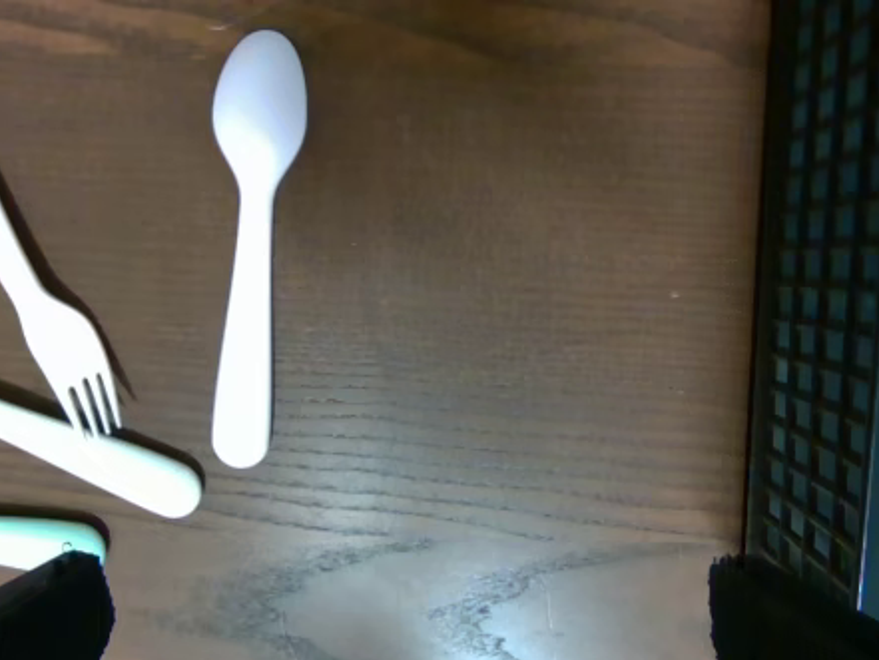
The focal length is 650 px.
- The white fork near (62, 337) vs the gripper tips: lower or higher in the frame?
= higher
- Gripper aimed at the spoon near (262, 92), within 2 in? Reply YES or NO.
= NO
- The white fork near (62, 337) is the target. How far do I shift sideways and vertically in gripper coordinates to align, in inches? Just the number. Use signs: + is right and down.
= [-5.0, 1.1]
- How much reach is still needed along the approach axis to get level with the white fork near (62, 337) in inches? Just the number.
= 5.9
